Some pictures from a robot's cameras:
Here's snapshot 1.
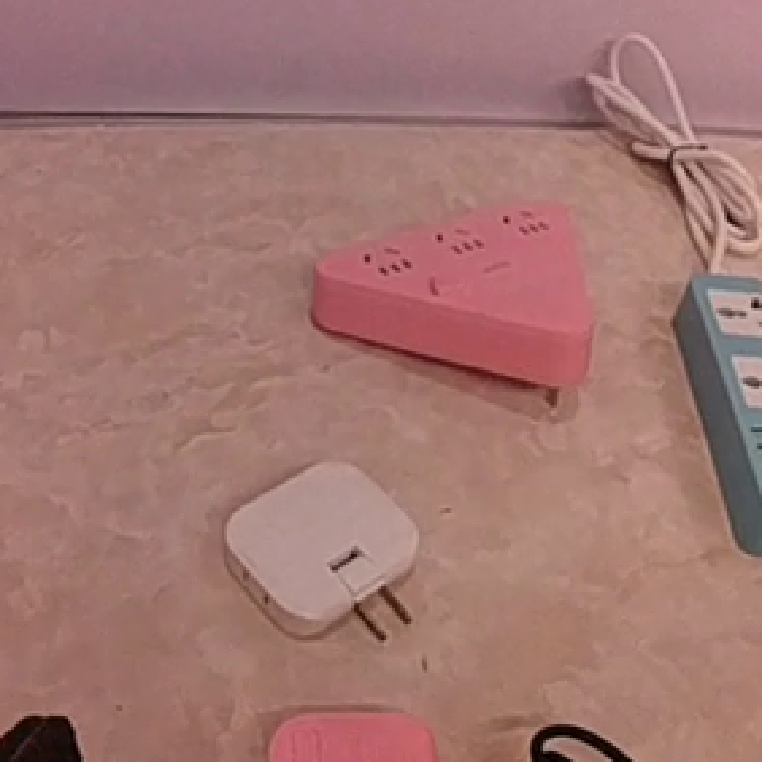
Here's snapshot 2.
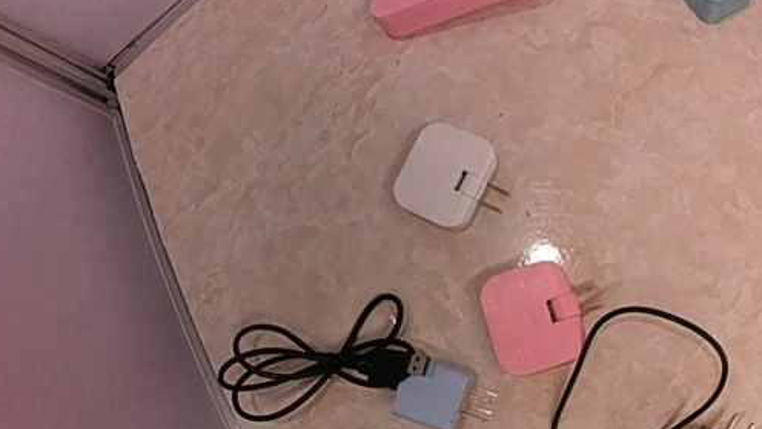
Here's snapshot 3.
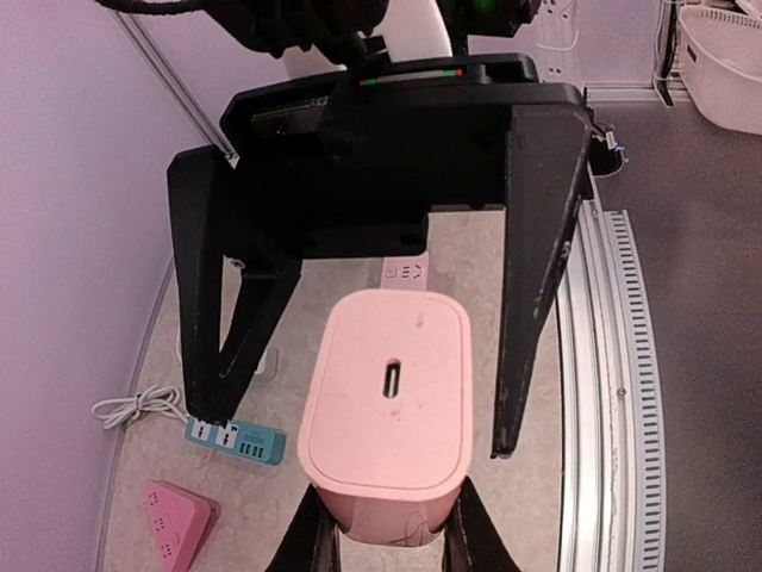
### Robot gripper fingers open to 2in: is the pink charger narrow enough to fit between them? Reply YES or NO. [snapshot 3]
YES

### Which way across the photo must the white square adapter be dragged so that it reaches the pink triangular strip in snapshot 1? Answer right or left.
Right

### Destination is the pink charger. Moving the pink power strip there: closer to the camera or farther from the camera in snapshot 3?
Closer

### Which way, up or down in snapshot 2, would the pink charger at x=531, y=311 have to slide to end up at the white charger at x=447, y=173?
Up

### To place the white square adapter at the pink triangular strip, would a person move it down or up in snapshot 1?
Up

